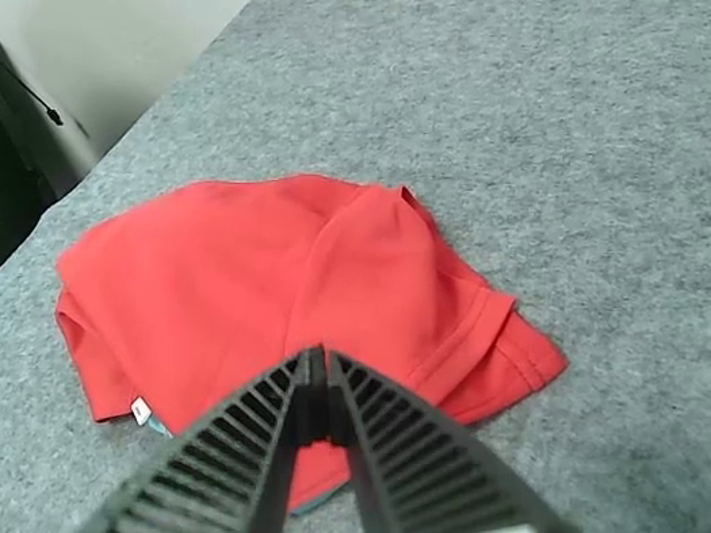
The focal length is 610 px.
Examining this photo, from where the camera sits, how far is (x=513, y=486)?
0.087 metres

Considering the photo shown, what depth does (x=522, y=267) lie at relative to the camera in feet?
0.955

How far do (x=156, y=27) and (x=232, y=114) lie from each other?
1.083 ft

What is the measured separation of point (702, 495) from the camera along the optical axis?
8.21 inches

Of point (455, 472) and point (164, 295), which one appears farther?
point (164, 295)

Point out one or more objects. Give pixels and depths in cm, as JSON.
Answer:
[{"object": "red shirt", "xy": [271, 273], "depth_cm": 27.6}]

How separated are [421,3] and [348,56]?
0.249 ft

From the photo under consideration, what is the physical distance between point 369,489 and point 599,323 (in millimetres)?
195

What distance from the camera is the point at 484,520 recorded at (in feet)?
0.267

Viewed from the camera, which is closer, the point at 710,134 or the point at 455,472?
the point at 455,472

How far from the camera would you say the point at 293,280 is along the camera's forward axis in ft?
0.886

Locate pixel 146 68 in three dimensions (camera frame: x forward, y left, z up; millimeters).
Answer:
(782, 266, 253)

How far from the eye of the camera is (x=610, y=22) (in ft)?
1.275

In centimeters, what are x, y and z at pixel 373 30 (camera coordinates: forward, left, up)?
(47.6, -1.4, 18.5)

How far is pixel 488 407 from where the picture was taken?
243 mm

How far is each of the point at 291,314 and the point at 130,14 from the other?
0.602 m

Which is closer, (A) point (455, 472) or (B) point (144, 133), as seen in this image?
(A) point (455, 472)

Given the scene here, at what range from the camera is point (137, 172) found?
0.453m
